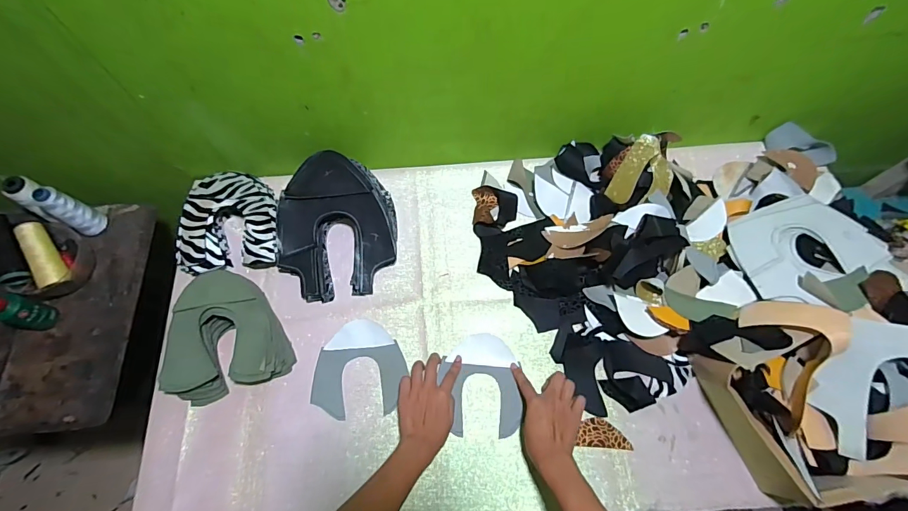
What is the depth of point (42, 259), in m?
0.644
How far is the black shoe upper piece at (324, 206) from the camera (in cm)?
68.9
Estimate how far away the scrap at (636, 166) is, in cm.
67.8
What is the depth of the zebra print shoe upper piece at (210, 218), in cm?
70.3
